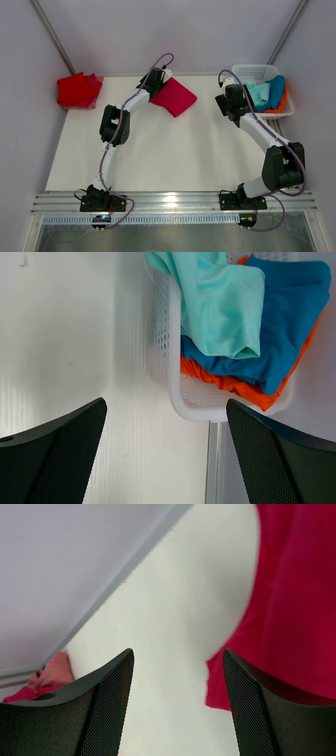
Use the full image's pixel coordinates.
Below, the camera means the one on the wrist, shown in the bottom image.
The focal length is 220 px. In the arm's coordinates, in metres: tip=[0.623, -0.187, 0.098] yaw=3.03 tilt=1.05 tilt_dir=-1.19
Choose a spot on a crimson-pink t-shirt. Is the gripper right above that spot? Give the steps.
Crimson-pink t-shirt: at (307, 593)
Going straight down, the gripper lands at: (229, 648)
Offset right in the image: about 0.068 m
Offset up in the image: about 0.042 m
Image right, in the arm's axes = (cos(yaw), sin(yaw)) = (cos(3.03), sin(3.03)) = (-0.994, 0.111)
Image up, in the arm's axes = (-sin(yaw), cos(yaw)) = (-0.111, -0.994)
Move = offset right * image right + offset up * image up = 0.068 * (-0.994, 0.111) + 0.042 * (-0.111, -0.994) = (-0.072, -0.034) m
Goal = tip + move = (0.623, -0.187) + (-0.072, -0.034) = (0.551, -0.221) m
Length of the move = sqrt((-0.072)^2 + (-0.034)^2) = 0.080 m
Lined up (within 0.02 m)? 0.080 >= 0.02, so no
